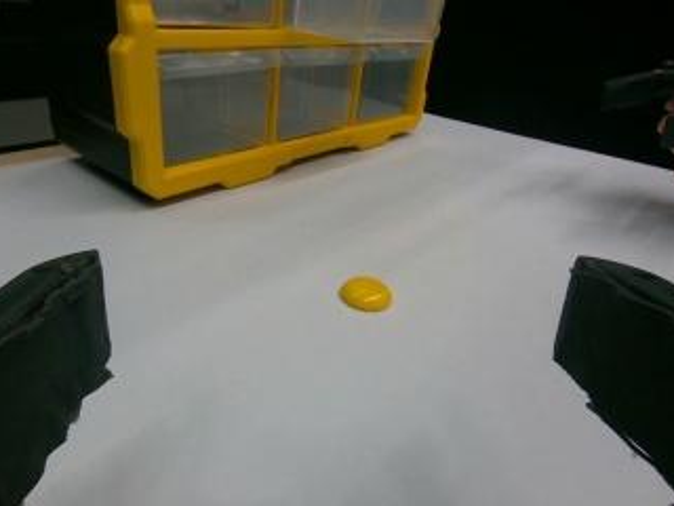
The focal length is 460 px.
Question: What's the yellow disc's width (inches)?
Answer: about 1.1 in

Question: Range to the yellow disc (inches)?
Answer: about 10.1 in

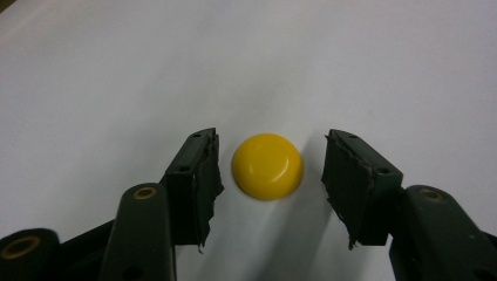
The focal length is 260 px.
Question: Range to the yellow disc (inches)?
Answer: about 4.2 in

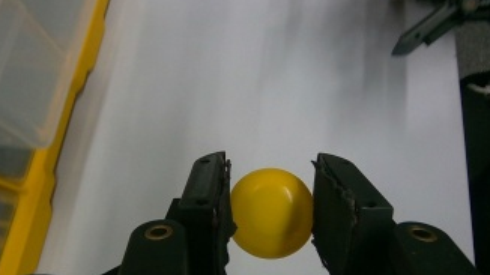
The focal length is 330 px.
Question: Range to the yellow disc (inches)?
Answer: about 3.5 in

